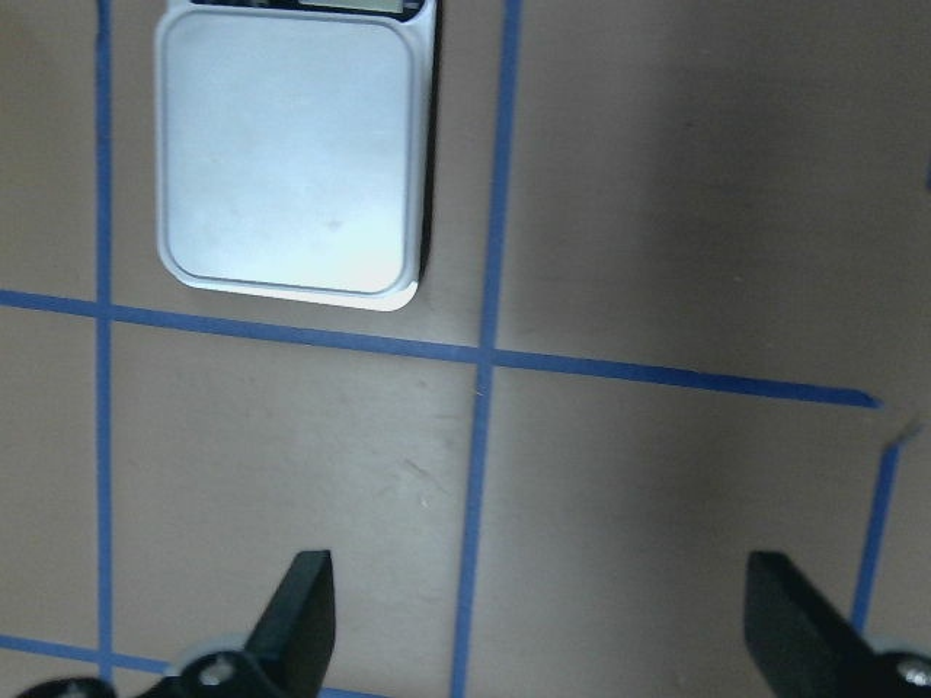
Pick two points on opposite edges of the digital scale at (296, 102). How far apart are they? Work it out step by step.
True size ≈ 15.2 cm
Opposite edges: (157, 155), (431, 155)
Apparent size = 431 - 157 = 274 px
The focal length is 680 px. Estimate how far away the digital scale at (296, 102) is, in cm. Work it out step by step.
Distance from the camera = focal length × true size / apparent size = 680 × 15.2 / 274 = 37.7 cm
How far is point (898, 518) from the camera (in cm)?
41.7
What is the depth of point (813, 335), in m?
0.402
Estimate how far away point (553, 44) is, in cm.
38.3
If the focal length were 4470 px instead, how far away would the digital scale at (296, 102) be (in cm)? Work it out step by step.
Distance from the camera = focal length × true size / apparent size = 4470 × 15.2 / 274 = 248.0 cm
